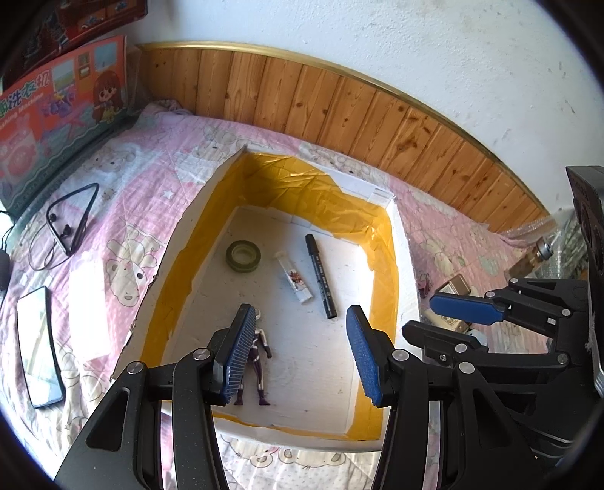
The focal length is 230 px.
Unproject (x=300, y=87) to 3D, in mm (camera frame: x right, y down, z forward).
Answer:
(4, -389, 460)

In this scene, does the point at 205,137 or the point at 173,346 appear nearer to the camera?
the point at 173,346

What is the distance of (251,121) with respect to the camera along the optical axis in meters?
0.549

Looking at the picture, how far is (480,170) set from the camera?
49.9 cm

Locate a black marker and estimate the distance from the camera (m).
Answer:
[320, 275], 0.317 m

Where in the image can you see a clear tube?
[296, 277]

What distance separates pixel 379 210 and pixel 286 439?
30.3 centimetres

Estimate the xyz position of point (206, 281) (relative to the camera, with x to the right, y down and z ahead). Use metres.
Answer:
(-0.118, 0.040, 0.280)

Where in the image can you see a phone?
[38,347]

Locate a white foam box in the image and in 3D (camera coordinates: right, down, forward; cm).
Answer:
(404, 264), at (11.5, 1.6, 23.6)

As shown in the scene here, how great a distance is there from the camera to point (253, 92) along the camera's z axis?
0.483 metres

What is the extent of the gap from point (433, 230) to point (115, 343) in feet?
2.100

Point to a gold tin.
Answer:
(455,288)

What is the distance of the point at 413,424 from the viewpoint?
0.044 metres

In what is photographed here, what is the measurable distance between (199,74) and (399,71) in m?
0.501

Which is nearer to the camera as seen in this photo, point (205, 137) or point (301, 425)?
point (301, 425)

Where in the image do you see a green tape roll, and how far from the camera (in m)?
(244,255), 0.313 m

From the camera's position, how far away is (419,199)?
1.853 ft

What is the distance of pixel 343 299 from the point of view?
0.319 metres

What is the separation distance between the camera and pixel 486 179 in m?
0.513

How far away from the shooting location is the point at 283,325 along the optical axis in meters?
0.274

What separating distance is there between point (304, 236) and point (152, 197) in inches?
10.62
